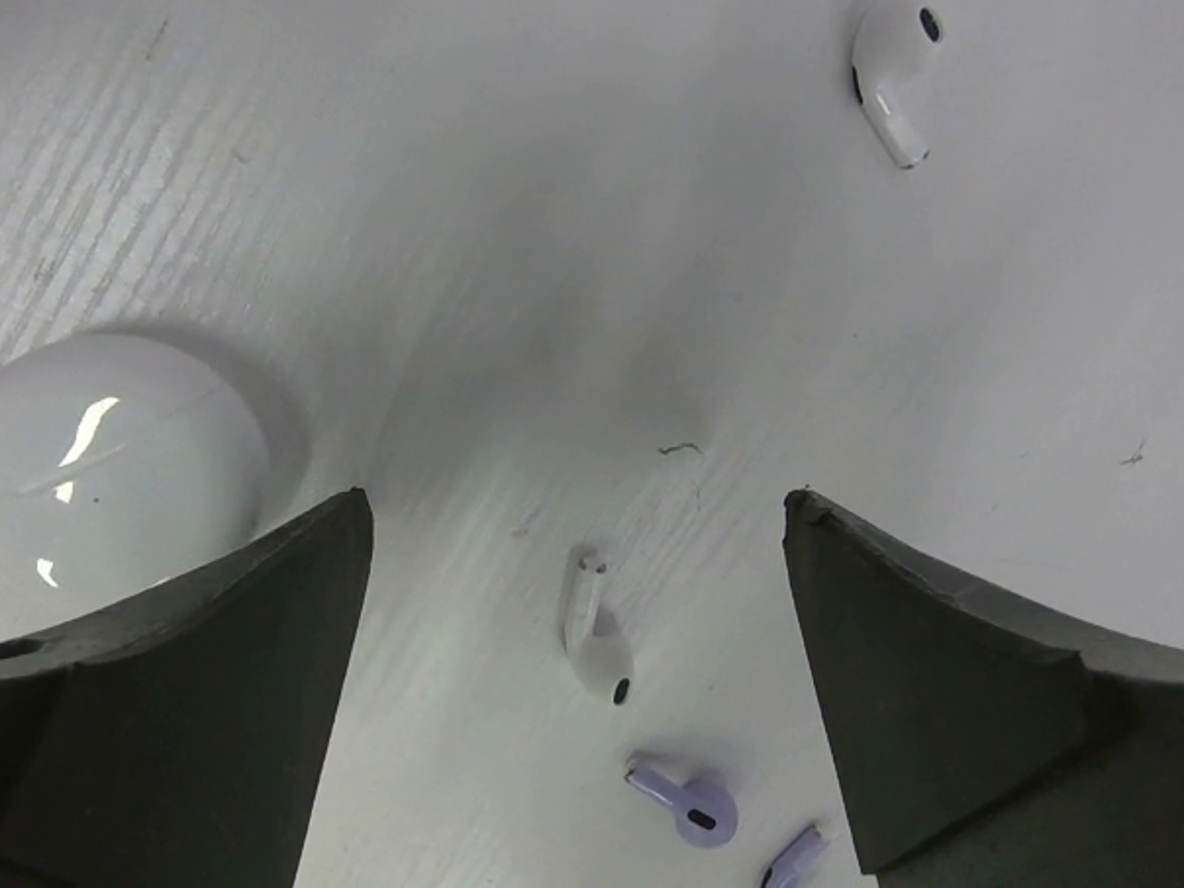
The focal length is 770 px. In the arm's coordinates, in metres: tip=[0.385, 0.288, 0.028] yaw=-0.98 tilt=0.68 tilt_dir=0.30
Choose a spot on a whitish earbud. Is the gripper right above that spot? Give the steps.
Whitish earbud: at (902, 30)
Spot straight below the gripper: (562, 483)
Gap right in the picture ≈ 0.064 m
Gap up in the picture ≈ 0.090 m
Picture right, in the arm's axes = (cos(yaw), sin(yaw)) = (cos(-0.98), sin(-0.98)) = (0.557, -0.830)
Picture up, in the arm's axes = (-sin(yaw), cos(yaw)) = (0.830, 0.557)
Move = gap right × picture right + gap up × picture up = 0.064 × (0.557, -0.830) + 0.090 × (0.830, 0.557) = (0.110, -0.003) m
New position = tip + move = (0.385, 0.288) + (0.110, -0.003) = (0.495, 0.285) m
Distance to move = √(0.110² + (-0.003)²) = 0.110 m
Lined up (within 0.02 m)? 0.110 ≥ 0.02, so no
